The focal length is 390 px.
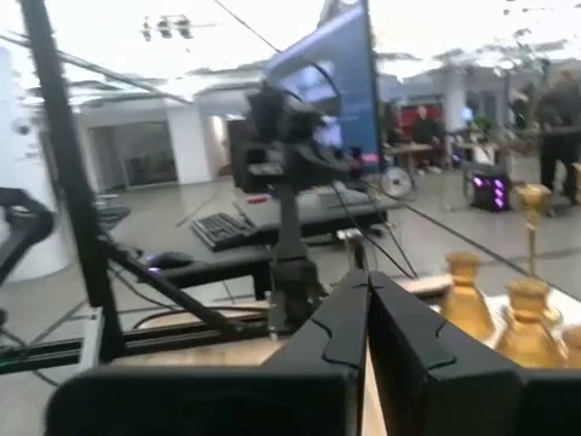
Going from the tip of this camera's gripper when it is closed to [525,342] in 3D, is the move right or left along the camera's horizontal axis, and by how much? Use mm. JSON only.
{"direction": "right", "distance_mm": 197}

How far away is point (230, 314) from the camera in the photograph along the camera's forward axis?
2.881 ft

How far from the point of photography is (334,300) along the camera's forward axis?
3.20 inches

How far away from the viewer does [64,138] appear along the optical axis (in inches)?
28.34

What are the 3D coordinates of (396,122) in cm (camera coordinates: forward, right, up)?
(504.5, 139.7, 124.8)

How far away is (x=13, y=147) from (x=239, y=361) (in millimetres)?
4213

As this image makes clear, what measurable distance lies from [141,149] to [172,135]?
44.6 centimetres

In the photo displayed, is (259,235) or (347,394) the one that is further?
(259,235)

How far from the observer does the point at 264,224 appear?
4.109 feet

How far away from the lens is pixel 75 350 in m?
0.775

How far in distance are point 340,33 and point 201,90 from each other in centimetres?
439.5

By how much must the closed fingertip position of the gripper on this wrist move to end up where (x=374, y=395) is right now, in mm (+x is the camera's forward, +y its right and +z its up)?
(455, 102, -241)

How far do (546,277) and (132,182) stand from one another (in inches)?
192.60

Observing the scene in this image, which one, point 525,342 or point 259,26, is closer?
point 525,342

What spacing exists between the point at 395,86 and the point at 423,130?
69.8cm

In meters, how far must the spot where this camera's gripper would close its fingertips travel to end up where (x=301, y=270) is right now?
0.652

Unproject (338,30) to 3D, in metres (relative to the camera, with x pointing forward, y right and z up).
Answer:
(1.026, 0.128, 0.494)

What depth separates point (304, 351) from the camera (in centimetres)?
6.3

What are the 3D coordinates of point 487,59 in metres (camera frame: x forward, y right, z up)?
(4.597, 2.423, 1.949)

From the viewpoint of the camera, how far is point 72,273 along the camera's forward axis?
13.870 ft

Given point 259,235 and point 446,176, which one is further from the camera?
point 446,176

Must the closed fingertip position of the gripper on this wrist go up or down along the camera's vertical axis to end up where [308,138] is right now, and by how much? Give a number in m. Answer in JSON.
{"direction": "up", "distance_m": 0.131}

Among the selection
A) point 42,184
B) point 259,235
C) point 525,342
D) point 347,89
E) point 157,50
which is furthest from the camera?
point 157,50

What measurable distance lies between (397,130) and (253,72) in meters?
2.020

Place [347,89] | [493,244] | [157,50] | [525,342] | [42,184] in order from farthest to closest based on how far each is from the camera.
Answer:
[157,50], [42,184], [493,244], [347,89], [525,342]

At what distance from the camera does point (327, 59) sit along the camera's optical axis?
1.098 meters

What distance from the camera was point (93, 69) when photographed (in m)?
4.938
